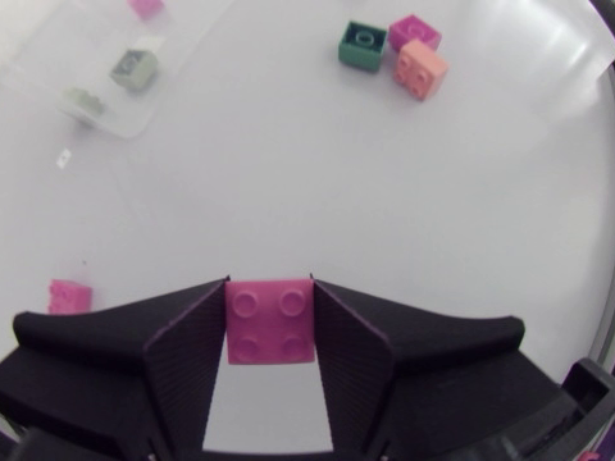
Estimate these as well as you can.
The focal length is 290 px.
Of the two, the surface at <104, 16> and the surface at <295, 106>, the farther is the surface at <104, 16>.
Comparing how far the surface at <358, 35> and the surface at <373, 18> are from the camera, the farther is the surface at <373, 18>.
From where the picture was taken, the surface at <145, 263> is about 173mm away.
